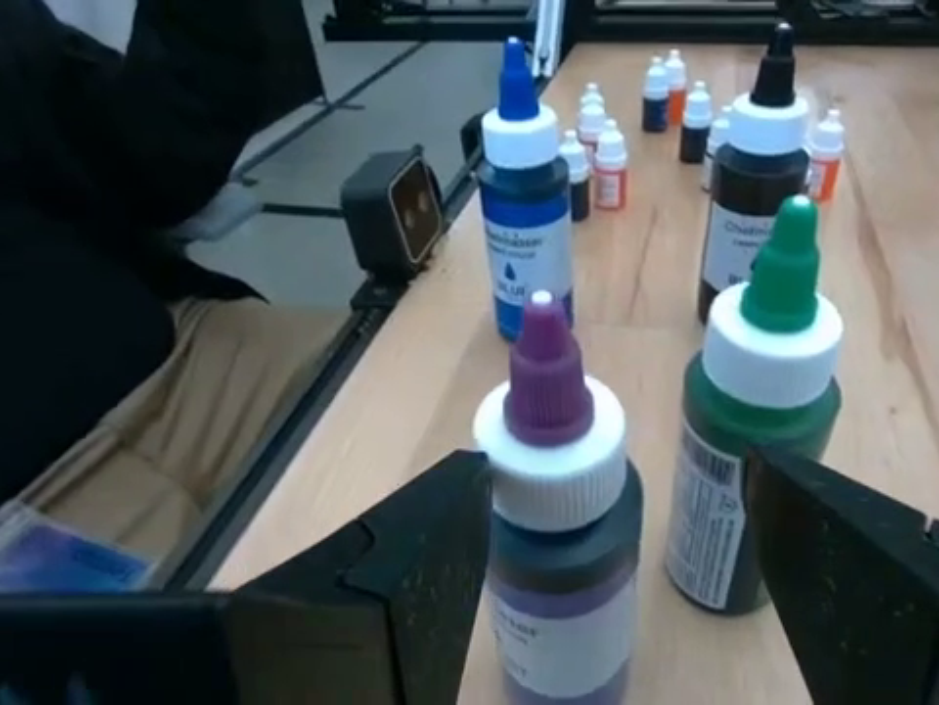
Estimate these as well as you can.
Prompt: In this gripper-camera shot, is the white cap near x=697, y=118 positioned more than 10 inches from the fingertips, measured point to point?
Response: yes

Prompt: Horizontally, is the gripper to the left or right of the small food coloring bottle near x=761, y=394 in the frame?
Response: left

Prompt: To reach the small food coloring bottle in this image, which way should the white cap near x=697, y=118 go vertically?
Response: down

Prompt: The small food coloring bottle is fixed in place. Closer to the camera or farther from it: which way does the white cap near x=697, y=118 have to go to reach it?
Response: closer

